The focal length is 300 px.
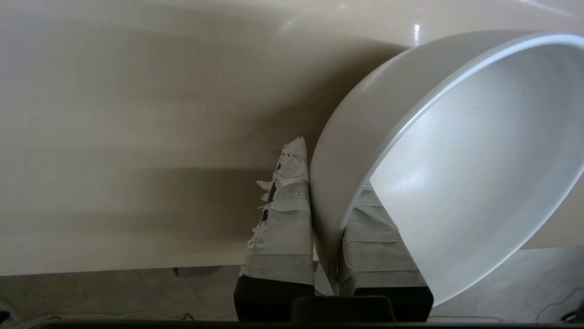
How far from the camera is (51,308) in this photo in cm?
133.9

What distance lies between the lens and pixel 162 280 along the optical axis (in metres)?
1.429

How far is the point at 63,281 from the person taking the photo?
4.223 ft
